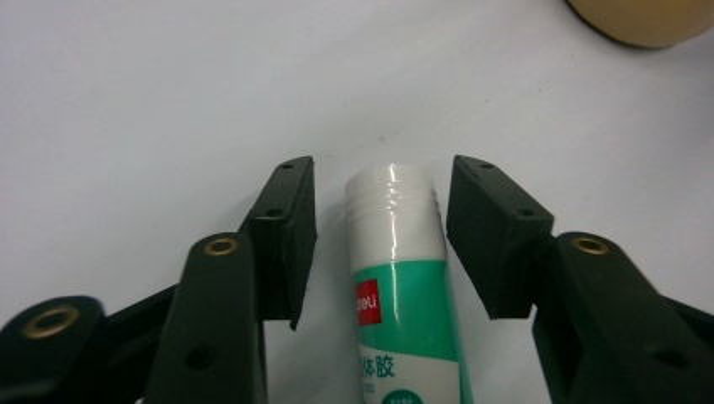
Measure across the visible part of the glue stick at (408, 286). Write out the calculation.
Actual size ≈ 2.2 cm
Endpoints: (356, 292), (448, 282)
Size in the image = sqrt((448 - 356)^2 + (292 - 282)^2) = 93 px
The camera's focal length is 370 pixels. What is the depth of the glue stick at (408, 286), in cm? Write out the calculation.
Depth = focal length * actual size / size in the image = 370 * 2.2 / 93 = 8.8 cm
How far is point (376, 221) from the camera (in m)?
0.090
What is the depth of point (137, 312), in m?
0.064
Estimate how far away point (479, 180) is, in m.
0.085
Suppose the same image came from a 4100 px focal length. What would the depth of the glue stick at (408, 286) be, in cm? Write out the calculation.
Depth = focal length * actual size / size in the image = 4100 * 2.2 / 93 = 97.0 cm
